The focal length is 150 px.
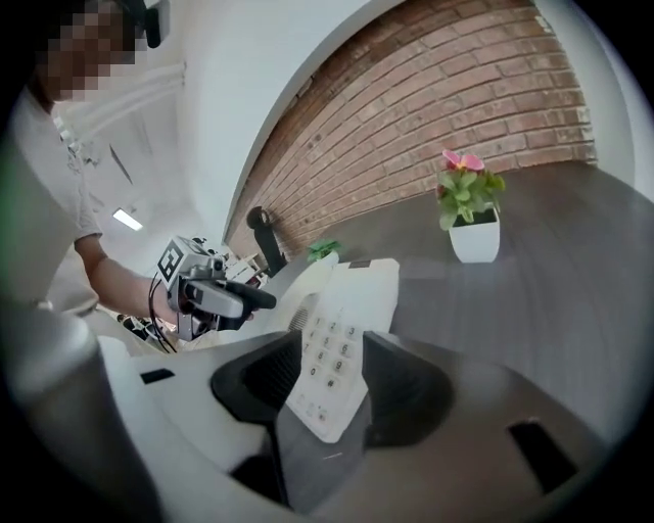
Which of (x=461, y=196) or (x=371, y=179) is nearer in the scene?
(x=461, y=196)

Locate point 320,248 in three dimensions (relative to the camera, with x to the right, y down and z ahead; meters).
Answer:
(-0.030, -0.027, 0.406)

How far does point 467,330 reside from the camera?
0.419ft

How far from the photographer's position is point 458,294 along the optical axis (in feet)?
0.551

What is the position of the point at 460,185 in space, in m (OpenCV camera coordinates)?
(0.156, -0.089, 0.144)

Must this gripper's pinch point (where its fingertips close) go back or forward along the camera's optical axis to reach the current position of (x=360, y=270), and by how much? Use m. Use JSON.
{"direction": "forward", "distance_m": 0.104}

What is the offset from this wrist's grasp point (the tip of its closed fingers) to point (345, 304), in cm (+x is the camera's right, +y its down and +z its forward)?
(2.5, 0.4, 8.0)

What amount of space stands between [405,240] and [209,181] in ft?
6.973

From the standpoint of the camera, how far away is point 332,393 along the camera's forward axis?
126 mm

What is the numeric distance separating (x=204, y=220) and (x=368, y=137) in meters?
4.251

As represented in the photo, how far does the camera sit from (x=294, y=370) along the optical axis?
0.089 meters

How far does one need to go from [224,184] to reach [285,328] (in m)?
1.668

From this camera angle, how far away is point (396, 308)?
0.695ft

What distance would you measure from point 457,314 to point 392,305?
0.278ft

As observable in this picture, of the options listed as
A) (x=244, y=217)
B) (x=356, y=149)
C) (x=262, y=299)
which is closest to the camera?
(x=262, y=299)

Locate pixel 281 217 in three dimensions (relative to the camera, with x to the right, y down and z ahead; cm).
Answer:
(-43.6, -36.4, 128.3)

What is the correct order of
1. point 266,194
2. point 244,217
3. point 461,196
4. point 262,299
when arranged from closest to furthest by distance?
point 461,196 < point 262,299 < point 266,194 < point 244,217

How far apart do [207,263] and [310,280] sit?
176 millimetres

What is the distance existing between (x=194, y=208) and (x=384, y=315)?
478.0 centimetres

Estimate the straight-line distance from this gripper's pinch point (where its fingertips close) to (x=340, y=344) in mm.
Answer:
67

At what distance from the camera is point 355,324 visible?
0.162m

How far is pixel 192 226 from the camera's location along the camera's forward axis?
321.1 centimetres

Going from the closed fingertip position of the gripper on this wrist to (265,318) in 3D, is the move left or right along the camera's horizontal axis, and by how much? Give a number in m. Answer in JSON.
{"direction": "left", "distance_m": 0.187}

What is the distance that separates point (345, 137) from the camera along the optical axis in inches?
22.47

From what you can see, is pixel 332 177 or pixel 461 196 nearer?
pixel 461 196

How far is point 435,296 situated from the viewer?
18.8 centimetres

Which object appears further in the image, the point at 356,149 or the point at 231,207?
the point at 231,207
